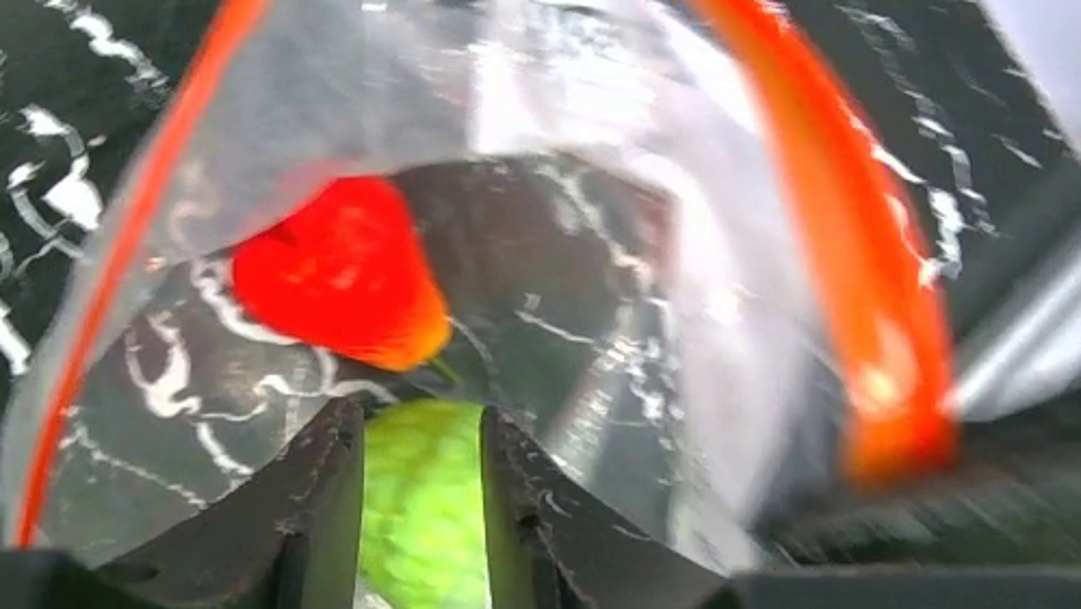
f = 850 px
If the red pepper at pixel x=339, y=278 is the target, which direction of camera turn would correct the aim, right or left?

left

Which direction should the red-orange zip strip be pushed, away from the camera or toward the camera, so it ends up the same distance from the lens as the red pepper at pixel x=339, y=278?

away from the camera

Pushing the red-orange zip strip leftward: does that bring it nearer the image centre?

yes

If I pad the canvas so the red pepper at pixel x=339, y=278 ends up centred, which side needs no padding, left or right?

right

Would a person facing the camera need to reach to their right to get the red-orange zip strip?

no

